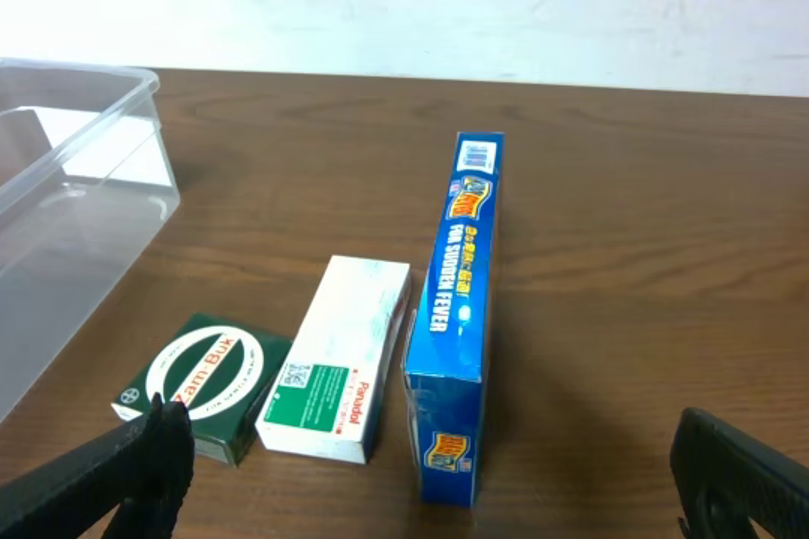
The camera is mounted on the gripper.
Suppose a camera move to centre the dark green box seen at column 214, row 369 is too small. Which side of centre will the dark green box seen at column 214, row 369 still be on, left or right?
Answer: left
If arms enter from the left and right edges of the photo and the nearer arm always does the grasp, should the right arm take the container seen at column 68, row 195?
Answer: no
